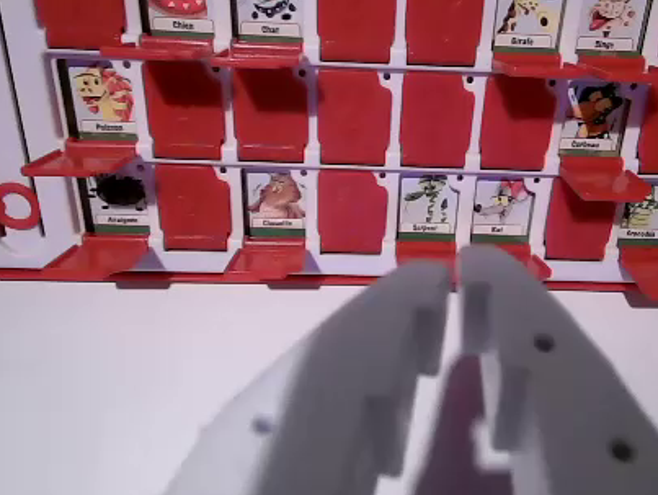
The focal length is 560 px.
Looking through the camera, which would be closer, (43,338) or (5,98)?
(5,98)

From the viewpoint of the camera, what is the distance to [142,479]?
225mm

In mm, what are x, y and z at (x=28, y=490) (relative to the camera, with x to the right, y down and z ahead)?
(-108, 88, 226)

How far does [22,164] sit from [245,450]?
19.7 cm

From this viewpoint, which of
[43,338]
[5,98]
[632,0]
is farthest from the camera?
[43,338]

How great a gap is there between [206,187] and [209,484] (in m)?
0.169

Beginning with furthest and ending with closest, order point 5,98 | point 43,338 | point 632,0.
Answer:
point 43,338
point 5,98
point 632,0

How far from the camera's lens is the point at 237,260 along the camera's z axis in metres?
0.239

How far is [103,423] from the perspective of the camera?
0.768 feet

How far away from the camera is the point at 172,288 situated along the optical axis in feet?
0.835

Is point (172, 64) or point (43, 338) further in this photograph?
point (43, 338)

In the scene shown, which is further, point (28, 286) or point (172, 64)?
point (28, 286)

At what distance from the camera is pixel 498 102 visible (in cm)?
20.6

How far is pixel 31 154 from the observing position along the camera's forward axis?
23.0 centimetres

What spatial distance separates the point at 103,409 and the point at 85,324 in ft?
0.120

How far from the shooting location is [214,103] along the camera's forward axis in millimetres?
214

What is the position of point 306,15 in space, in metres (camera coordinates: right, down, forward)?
(-0.008, -0.083, 0.199)

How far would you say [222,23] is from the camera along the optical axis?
0.669 feet

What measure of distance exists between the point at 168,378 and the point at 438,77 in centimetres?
15.9

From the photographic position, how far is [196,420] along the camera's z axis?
9.16 inches

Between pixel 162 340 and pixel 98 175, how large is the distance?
0.072m

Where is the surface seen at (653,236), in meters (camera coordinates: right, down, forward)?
(0.138, -0.005, 0.227)

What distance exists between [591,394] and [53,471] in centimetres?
21.2
